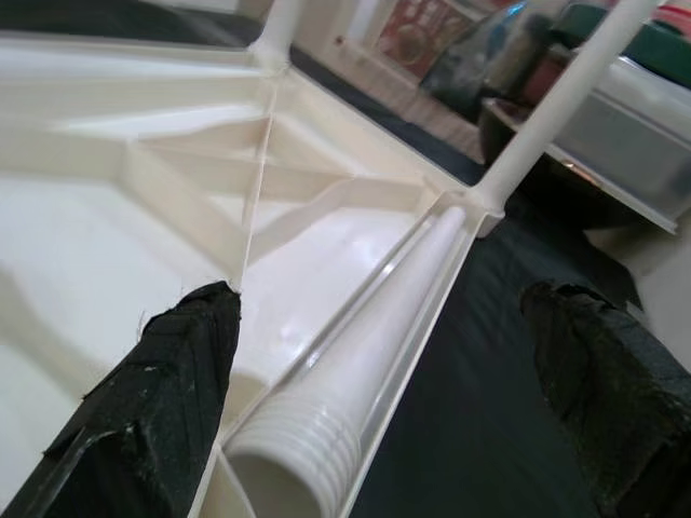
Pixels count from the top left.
Estimate the distance from the camera to the spot at x=594, y=454. Report lengths in centimetres.
7 centimetres
Is the gap between the camera and the spot at x=178, y=466 smaller than 20 centimetres? Answer yes or no.
Yes
Which lies at a shorter distance from the camera: the spot at x=504, y=175 or the spot at x=178, y=244?
The spot at x=178, y=244
Which lies at a shorter distance from the camera: the spot at x=156, y=356 or the spot at x=314, y=344?
The spot at x=156, y=356
Tell me how far it is between the spot at x=178, y=244 and the spot at x=504, y=175. Report lengths in centimetres.
36 centimetres
How far into the scene is the spot at x=198, y=248, counting from the camera? Report lengths in centimetres.
25 centimetres
Please compute the straight-line distance between the spot at x=314, y=344 and the spot at x=156, y=356. Report lengths in centimetres.
15 centimetres
